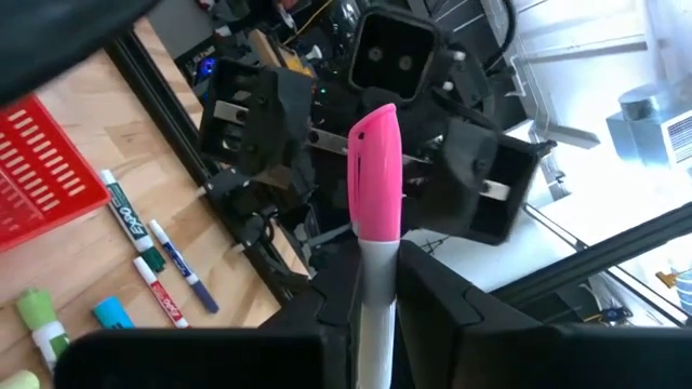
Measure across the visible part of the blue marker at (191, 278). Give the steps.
True size ~ 13.6 cm
Edge pixels: (150, 221), (215, 311)
Size in the image = sqrt((215 - 150)**2 + (311 - 221)**2) = 111 px
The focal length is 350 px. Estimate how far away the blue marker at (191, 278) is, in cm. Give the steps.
Depth = focal length * true size / size in the image = 350 * 13.6 / 111 = 42.9 cm
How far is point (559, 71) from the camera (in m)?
3.650
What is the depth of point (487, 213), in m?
0.197
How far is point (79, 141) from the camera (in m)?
0.377
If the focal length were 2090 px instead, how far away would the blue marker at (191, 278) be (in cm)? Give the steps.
Depth = focal length * true size / size in the image = 2090 * 13.6 / 111 = 256.1 cm
